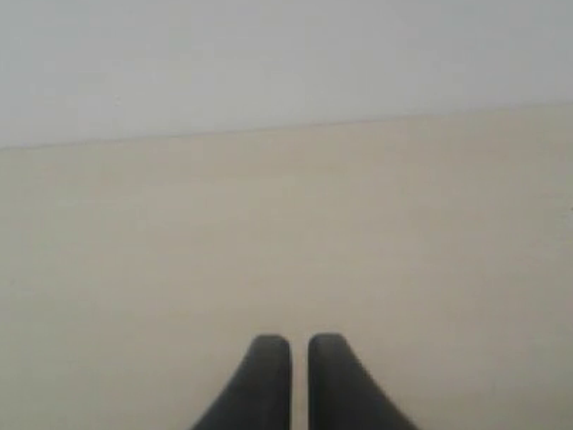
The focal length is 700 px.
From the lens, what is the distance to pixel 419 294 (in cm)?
44.2

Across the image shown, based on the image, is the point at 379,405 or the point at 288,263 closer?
the point at 379,405

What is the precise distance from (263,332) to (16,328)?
16.2 centimetres

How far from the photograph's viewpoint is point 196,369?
0.404 metres

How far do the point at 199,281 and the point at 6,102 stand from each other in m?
0.327

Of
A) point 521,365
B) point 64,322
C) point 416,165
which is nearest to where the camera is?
point 521,365

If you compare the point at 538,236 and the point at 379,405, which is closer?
the point at 379,405

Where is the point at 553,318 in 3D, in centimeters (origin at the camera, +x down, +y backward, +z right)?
(6.1, -40.8, 15.7)

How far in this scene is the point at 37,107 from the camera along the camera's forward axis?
682 millimetres

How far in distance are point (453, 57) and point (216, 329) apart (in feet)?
1.158

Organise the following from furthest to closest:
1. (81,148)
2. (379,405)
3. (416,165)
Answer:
(81,148) → (416,165) → (379,405)

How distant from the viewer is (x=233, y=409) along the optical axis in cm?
8.9

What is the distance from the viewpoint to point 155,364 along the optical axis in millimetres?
412

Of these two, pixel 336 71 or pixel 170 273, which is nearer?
pixel 170 273

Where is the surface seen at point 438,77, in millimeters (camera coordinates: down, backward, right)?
(-128, -647, 141)

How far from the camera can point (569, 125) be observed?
2.068 feet

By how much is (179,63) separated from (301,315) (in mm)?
313

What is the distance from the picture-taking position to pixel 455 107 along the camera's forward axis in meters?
0.666

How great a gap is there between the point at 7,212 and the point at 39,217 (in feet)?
0.116

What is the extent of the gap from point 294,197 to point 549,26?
0.275m

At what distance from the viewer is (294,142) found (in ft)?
2.175

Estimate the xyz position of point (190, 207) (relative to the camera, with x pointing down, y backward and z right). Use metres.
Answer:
(-0.006, -0.574, -0.078)

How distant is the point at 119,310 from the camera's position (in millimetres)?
461
